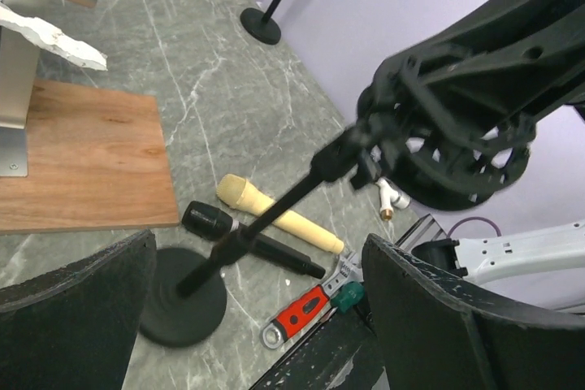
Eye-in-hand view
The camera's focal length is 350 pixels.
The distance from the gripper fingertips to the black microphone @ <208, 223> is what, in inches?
The gap is 12.9 in.

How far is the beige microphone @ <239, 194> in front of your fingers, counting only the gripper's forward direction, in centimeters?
Still 24.5 cm.

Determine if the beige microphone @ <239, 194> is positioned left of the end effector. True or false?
True.

